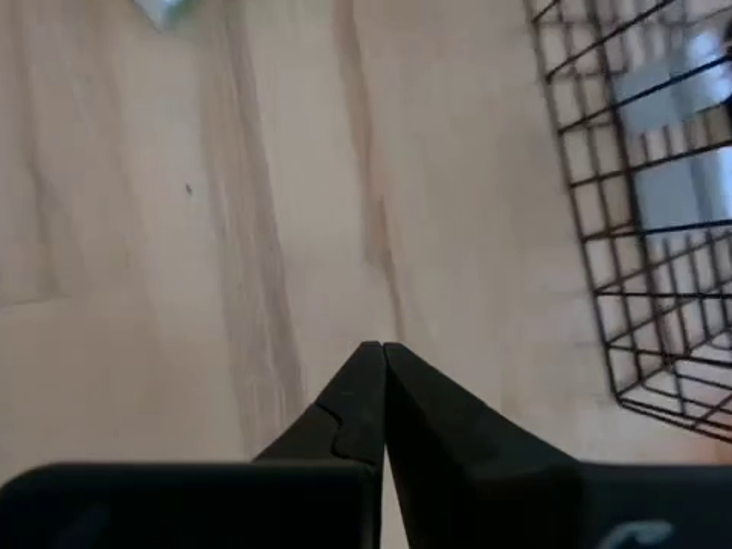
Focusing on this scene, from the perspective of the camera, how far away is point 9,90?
0.129 m

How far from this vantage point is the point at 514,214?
246mm

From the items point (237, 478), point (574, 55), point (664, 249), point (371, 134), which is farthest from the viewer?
point (664, 249)

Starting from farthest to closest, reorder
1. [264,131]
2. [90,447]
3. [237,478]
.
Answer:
1. [264,131]
2. [90,447]
3. [237,478]

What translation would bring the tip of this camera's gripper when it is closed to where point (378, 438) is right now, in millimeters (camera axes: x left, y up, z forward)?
(1, -2, -45)

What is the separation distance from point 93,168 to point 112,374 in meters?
0.062

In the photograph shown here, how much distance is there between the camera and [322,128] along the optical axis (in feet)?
0.611

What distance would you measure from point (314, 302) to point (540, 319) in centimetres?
12.9

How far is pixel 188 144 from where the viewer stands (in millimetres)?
157

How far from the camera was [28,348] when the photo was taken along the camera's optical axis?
0.427ft

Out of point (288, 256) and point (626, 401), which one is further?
point (626, 401)

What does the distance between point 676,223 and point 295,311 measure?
222mm

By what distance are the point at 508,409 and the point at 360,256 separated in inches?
4.31

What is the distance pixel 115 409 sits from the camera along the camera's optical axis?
142mm

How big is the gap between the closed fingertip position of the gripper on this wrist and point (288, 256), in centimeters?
7.8

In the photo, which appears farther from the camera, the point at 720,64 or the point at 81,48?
the point at 720,64

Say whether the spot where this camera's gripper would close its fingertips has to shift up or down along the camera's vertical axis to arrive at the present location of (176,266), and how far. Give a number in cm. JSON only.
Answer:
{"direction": "up", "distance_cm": 2.2}

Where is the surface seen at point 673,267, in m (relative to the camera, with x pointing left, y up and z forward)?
(-0.196, 0.004, 0.330)

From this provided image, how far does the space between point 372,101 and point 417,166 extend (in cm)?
3.3

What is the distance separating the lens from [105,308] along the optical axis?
142mm

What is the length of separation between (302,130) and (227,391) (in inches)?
3.82

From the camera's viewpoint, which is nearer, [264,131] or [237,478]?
[237,478]

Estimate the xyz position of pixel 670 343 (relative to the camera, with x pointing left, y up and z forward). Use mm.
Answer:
(-192, -44, 325)

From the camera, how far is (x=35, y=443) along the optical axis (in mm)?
130

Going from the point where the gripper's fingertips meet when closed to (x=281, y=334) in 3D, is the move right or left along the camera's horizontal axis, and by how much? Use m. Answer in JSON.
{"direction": "left", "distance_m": 0.033}

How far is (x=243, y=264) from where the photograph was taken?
0.547 ft

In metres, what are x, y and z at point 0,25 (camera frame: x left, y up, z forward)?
(0.101, 0.069, 0.129)
